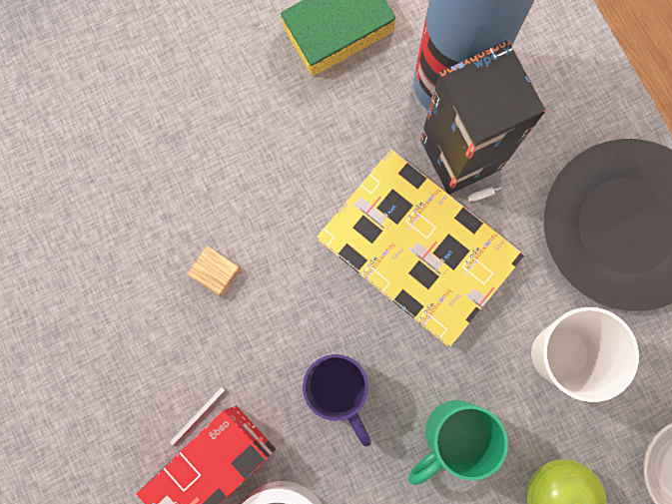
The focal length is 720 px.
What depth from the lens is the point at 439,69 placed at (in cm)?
71.8

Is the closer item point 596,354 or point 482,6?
point 482,6

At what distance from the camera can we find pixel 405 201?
2.607 feet

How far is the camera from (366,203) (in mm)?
796

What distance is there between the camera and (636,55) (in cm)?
181.4

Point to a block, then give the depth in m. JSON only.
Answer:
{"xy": [214, 271], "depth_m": 0.797}

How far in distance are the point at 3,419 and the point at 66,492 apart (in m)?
0.108

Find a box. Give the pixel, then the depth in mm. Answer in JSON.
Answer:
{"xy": [479, 116], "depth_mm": 628}

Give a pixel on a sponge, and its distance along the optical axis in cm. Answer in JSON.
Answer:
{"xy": [338, 21], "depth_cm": 81.8}

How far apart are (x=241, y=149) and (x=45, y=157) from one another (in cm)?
22.9

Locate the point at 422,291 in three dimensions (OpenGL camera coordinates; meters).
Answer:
(0.094, -0.043, -0.780)

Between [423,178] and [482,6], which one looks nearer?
[482,6]

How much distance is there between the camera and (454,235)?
788 millimetres

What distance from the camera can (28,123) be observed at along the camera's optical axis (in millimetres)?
850

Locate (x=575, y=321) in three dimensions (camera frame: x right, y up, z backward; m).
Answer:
(0.248, -0.072, -0.750)

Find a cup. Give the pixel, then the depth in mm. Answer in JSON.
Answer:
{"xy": [587, 354], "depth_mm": 787}

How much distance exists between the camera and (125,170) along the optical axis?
838 mm

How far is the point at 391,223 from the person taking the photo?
2.597 ft

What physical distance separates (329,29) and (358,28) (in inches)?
1.32

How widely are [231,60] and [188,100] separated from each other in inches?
2.72

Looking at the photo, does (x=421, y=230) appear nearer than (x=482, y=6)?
No
